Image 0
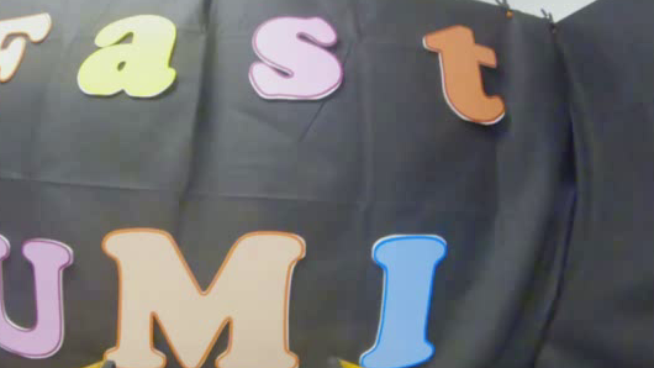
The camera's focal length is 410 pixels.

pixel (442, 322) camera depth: 85.0 cm
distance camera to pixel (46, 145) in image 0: 74.8 cm
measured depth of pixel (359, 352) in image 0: 78.5 cm
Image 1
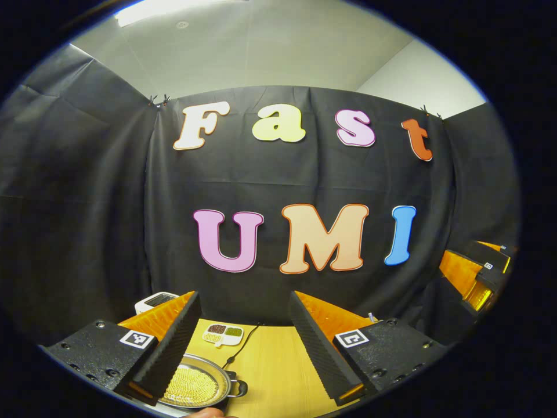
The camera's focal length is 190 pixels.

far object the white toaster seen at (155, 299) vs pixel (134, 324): The white toaster seen at (155, 299)
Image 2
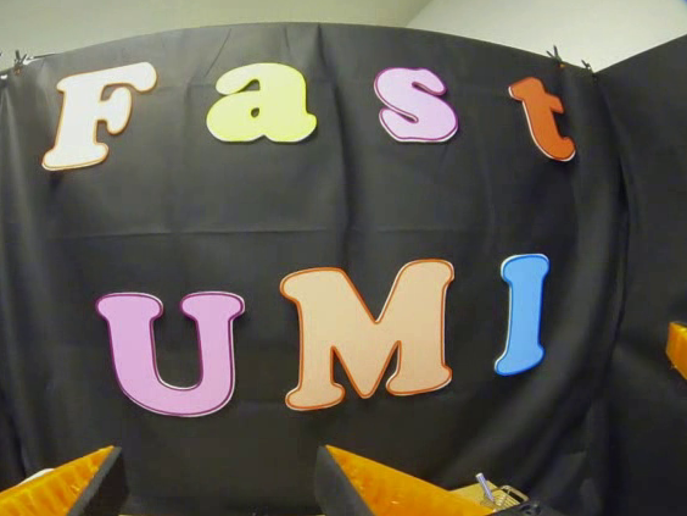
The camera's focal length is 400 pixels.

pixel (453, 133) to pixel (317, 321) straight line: 65.7 cm
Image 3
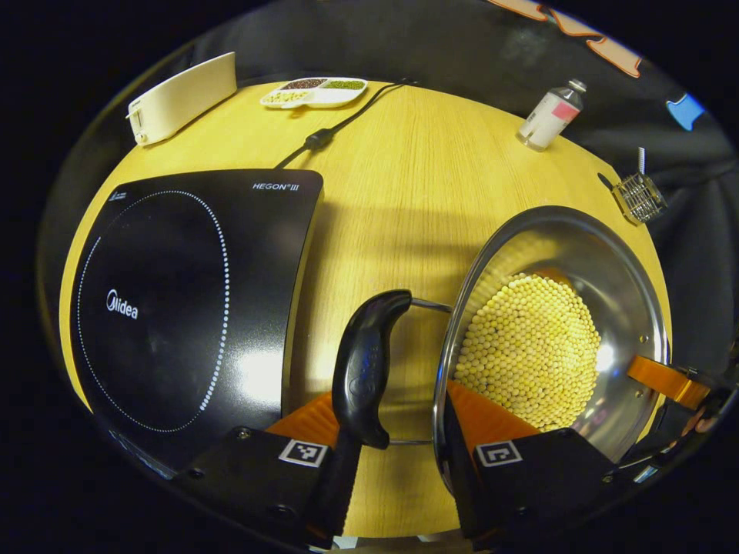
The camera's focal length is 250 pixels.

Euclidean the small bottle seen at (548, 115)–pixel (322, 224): 38.3 cm
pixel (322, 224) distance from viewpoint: 19.7 cm
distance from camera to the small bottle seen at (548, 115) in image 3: 22.1 cm
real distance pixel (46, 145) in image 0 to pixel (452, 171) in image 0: 96.5 cm
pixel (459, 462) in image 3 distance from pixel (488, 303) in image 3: 14.3 cm
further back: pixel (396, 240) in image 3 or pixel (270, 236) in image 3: Pixel (396, 240) in image 3
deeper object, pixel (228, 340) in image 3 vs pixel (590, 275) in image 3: Pixel (590, 275) in image 3
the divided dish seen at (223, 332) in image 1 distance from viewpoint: 58.0 cm
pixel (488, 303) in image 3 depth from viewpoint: 17.5 cm
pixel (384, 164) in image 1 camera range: 83.2 cm
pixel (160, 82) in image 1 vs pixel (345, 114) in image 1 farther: Pixel (160, 82) in image 1
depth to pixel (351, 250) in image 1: 78.8 cm
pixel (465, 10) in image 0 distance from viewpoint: 110.1 cm
